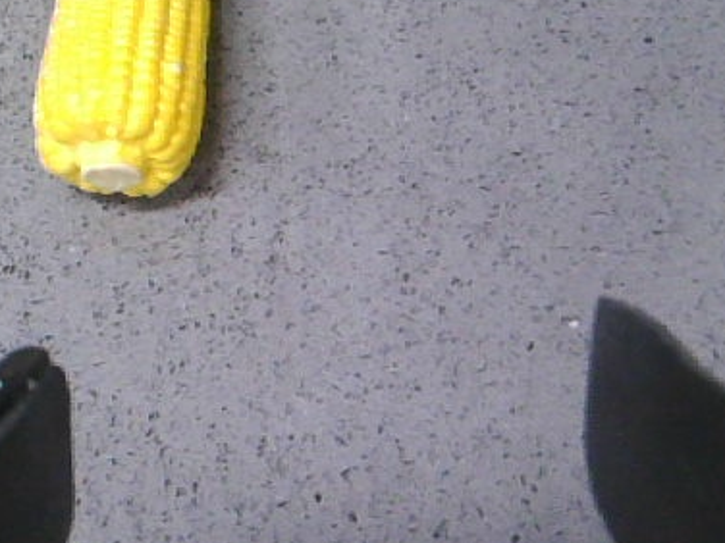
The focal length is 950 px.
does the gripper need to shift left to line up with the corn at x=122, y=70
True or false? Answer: true
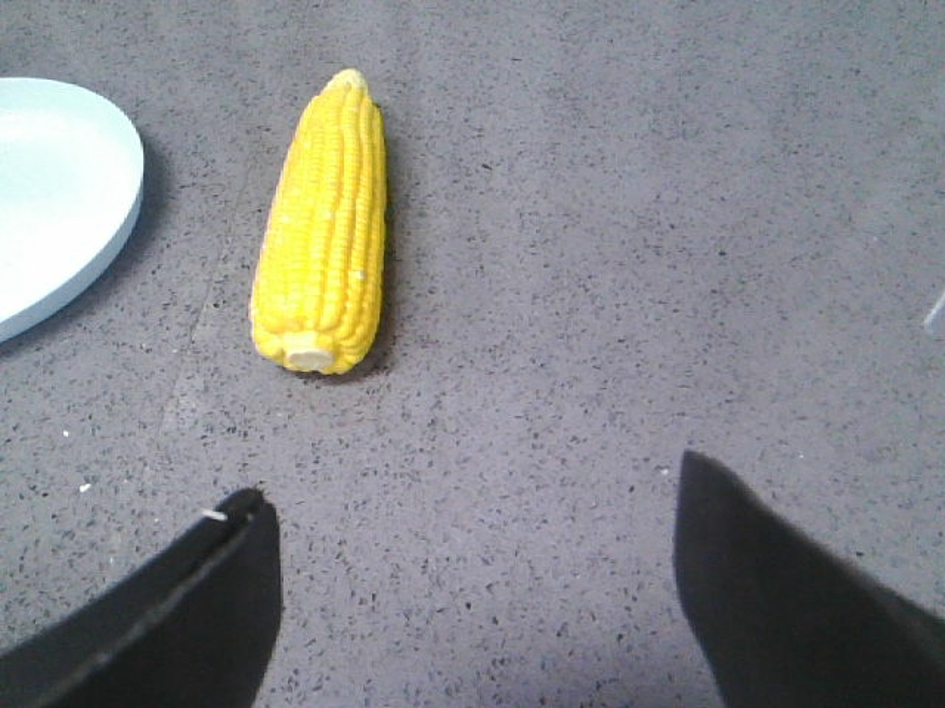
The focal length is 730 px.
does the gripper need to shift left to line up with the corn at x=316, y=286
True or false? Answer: true
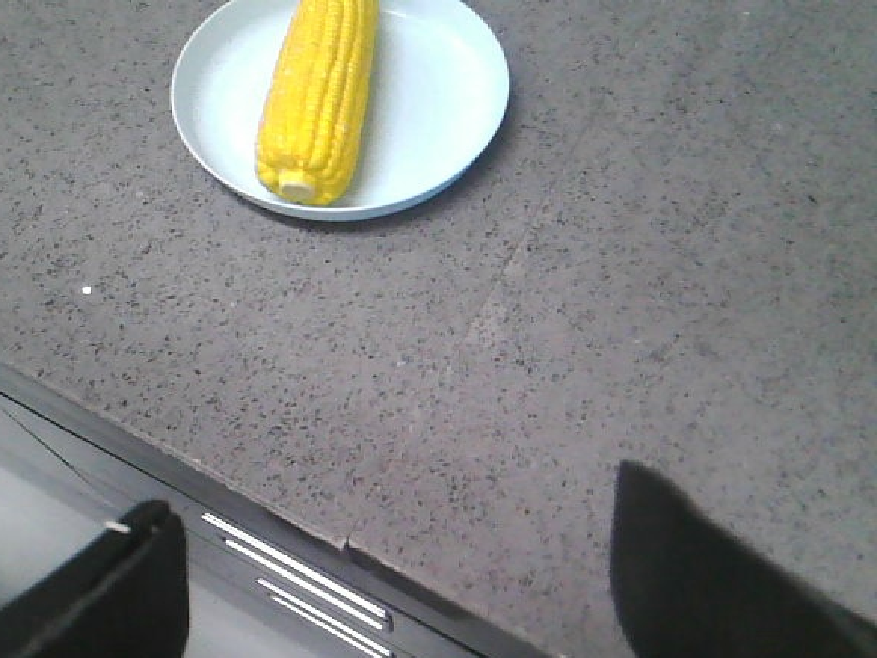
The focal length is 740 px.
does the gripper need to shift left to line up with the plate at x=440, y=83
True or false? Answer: false
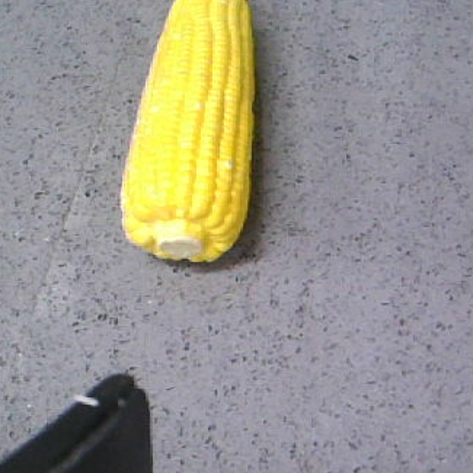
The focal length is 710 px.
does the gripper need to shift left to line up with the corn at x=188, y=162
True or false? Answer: true
